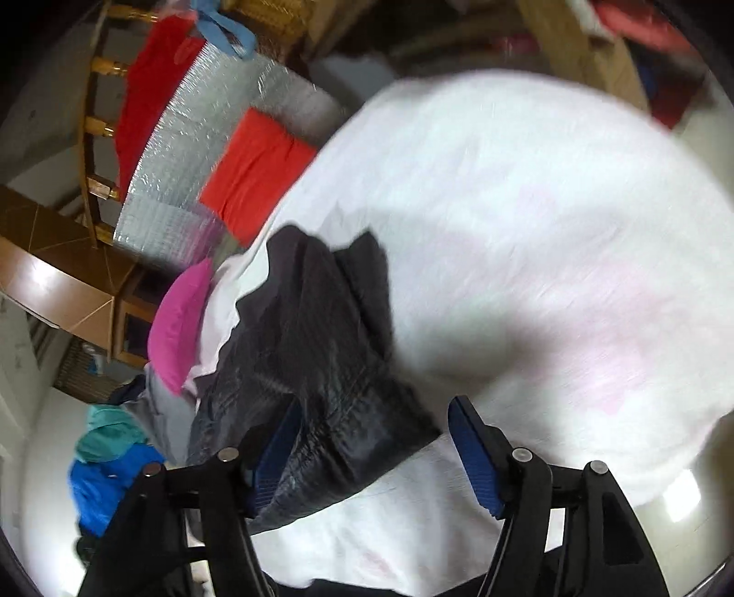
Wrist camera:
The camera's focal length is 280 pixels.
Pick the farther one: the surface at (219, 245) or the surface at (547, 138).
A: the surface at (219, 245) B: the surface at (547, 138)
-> A
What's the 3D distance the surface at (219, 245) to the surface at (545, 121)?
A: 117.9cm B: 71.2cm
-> A
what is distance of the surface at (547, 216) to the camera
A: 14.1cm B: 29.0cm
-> A
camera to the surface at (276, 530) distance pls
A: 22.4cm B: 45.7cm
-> A
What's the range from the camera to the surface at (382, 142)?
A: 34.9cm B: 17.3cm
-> A
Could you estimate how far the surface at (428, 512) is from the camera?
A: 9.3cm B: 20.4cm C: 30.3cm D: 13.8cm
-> D
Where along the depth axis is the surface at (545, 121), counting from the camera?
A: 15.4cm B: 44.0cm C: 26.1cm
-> A
